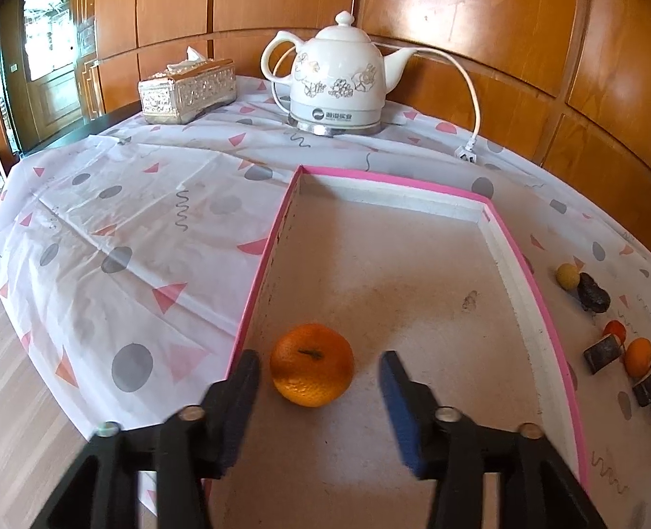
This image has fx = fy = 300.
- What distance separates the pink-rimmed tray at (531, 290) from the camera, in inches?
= 6.8
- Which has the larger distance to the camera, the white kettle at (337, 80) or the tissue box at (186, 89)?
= tissue box
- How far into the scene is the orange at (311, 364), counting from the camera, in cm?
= 11.7
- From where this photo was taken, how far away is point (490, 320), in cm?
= 18.4
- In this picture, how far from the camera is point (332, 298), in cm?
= 18.6
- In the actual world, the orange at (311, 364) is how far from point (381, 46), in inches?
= 21.2
